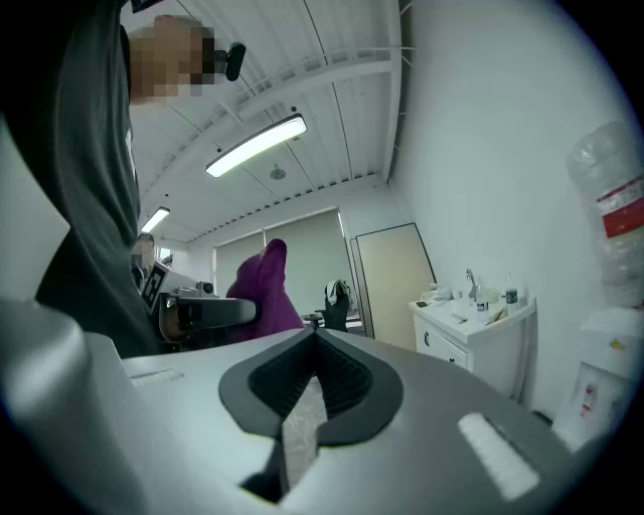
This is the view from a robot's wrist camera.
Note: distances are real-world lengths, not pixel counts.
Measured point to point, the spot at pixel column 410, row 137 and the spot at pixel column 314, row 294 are 2.9 metres apart.
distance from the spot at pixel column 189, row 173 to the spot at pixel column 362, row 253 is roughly 2.9 metres
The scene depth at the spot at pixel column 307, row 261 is 3.1 metres.
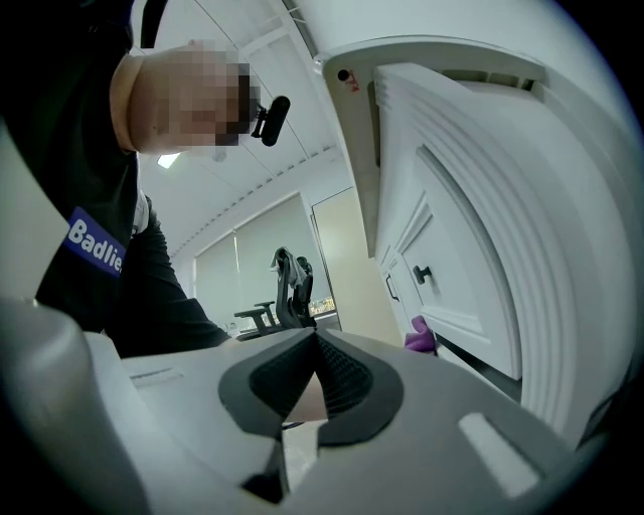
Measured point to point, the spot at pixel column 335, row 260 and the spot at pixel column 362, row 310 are 0.6 metres apart.
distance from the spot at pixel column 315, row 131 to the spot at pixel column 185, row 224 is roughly 3.5 metres
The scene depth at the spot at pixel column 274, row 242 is 2.8 metres.
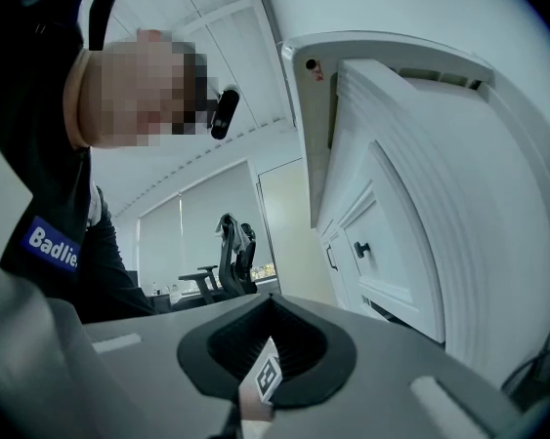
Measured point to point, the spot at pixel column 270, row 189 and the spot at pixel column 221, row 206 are 1.3 metres apart.
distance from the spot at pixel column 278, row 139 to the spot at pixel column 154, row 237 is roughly 3.6 metres
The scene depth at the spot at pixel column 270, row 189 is 1.8 metres.
